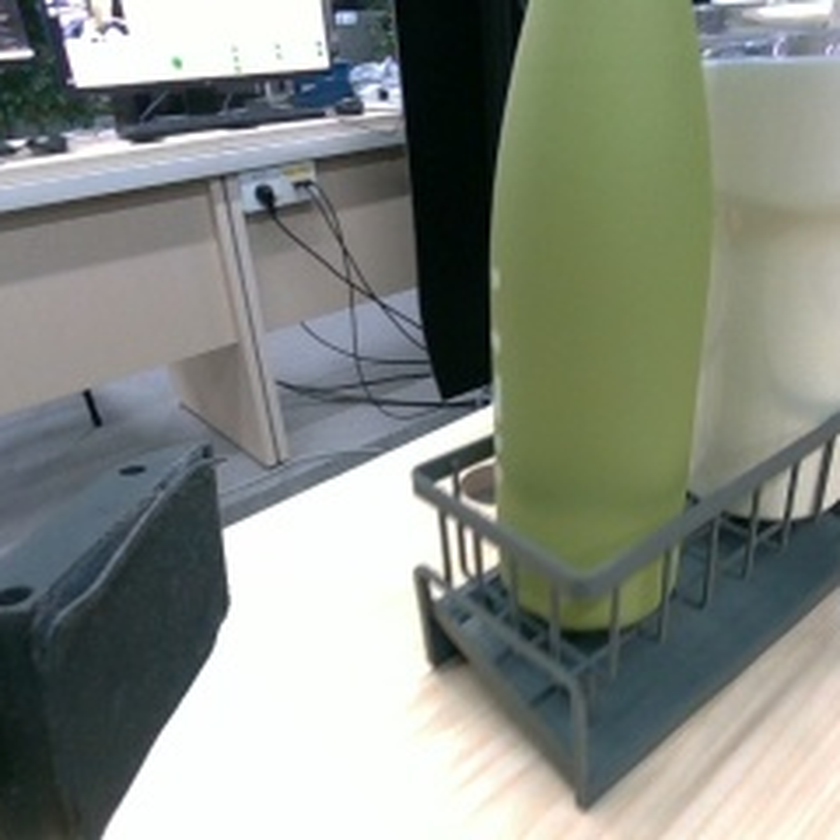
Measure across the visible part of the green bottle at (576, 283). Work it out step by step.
Real span ≈ 6.5 cm
Endpoints: (491, 283), (705, 283)
Span in the image = 705 - 491 = 214 px
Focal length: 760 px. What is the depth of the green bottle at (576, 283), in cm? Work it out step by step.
Distance = focal length * real span / span in the image = 760 * 6.5 / 214 = 23.1 cm
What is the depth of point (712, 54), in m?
0.262
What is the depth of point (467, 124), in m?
1.471
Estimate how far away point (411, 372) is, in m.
2.169
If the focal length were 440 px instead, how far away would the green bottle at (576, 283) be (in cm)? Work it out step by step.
Distance = focal length * real span / span in the image = 440 * 6.5 / 214 = 13.4 cm
